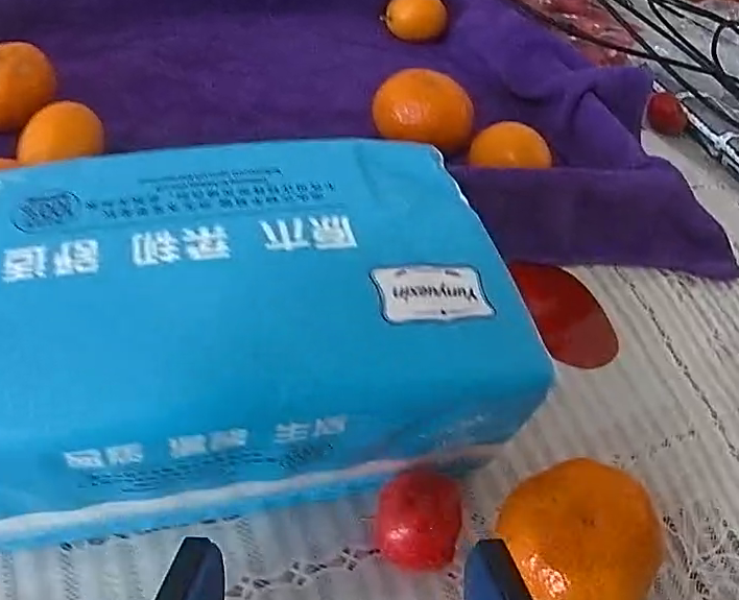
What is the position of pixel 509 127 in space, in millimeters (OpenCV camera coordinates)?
(57, -71, 251)

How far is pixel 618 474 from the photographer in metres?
0.142

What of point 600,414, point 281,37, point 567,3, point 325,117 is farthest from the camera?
point 567,3

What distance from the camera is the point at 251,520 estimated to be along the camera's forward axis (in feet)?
0.515

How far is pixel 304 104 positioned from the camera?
288mm

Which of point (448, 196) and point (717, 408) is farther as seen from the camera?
point (717, 408)

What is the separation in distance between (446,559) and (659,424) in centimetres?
10.4

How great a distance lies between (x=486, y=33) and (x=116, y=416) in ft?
0.986

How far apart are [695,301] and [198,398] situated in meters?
0.225

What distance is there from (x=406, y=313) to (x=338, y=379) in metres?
0.022

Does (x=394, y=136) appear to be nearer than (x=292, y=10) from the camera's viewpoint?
Yes

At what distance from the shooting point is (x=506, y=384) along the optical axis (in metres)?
0.135

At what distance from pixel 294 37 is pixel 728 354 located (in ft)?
0.888

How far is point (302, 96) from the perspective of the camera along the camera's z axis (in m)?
0.292

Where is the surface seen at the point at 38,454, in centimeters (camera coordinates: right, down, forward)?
(-6.1, 2.7, 10.4)

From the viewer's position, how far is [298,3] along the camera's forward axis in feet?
1.127

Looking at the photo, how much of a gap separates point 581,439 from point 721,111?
11.47 inches

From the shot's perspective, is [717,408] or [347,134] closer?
[717,408]

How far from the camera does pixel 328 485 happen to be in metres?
0.151

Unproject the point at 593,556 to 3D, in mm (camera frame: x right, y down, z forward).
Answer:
(51, 56, 128)

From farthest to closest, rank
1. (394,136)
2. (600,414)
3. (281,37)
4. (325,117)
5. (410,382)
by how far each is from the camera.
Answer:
(281,37) → (325,117) → (394,136) → (600,414) → (410,382)

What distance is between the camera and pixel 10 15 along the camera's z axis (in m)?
0.284

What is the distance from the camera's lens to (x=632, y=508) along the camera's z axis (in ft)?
0.442
